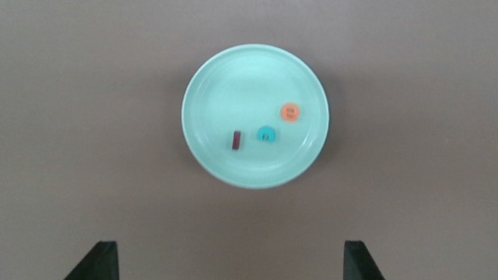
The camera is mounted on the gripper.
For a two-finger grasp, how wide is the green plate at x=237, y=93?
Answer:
approx. 7.8 inches
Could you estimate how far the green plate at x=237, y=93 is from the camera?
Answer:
approx. 20.7 inches
